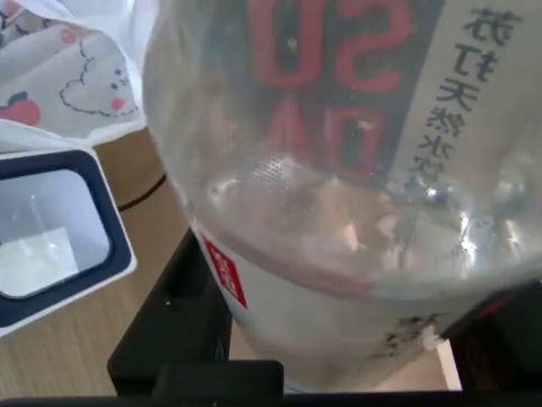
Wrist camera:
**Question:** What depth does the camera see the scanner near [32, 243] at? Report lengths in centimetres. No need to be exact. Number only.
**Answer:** 22

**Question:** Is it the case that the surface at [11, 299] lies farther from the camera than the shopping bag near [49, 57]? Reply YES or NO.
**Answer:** NO

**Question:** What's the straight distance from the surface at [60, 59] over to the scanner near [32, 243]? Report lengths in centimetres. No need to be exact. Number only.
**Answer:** 16

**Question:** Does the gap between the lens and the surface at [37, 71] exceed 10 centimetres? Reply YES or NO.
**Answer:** YES

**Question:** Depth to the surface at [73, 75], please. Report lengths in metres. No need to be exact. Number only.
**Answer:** 0.30

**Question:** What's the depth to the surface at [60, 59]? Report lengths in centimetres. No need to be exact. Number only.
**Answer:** 30

